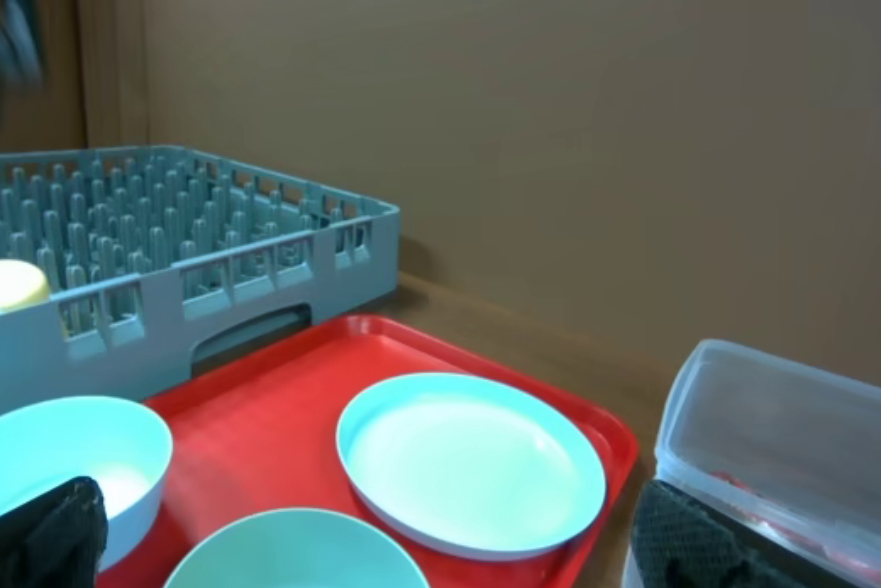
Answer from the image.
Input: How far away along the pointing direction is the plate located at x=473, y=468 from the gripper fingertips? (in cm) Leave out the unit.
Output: 23.2
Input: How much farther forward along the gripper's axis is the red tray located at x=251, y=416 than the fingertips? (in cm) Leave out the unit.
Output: 27.6
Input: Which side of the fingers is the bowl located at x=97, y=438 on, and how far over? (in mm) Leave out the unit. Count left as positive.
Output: +173
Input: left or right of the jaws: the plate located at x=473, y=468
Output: right
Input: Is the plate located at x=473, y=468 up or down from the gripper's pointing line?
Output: down
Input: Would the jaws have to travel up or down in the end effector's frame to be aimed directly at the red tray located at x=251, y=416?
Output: down
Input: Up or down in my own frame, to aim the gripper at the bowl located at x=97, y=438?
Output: down
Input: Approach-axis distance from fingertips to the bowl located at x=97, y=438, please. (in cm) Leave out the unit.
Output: 20.5
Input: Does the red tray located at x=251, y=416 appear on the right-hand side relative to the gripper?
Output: No.
